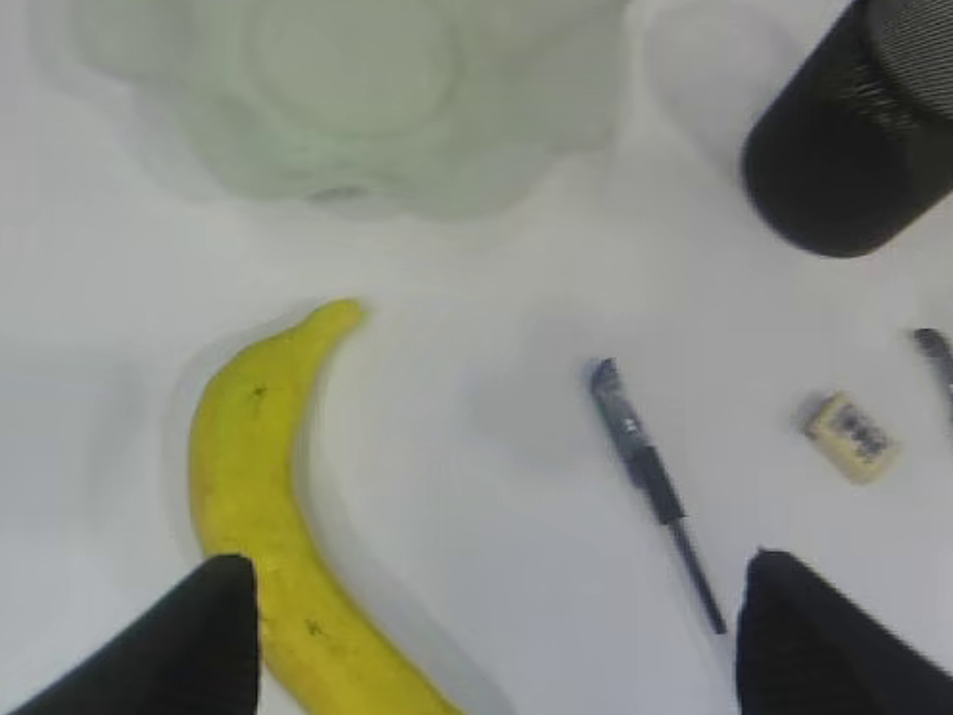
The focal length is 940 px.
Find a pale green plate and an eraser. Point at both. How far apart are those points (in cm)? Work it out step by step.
Pale green plate: at (346, 68), depth ≈ 40.5 cm
Eraser: at (852, 439), depth ≈ 38.5 cm
Difference in the image plane ≈ 26.0 cm
Depth difference = 40.5 − 38.5 = 2.0 cm
Distance = √(difference in the image plane² + depth difference²) = √(26.0² + 2.0²) = 26.1 cm
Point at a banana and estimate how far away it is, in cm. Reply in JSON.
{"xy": [339, 635], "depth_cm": 29.6}
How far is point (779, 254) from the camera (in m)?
0.417
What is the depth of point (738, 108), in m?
0.438
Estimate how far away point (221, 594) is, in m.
0.104
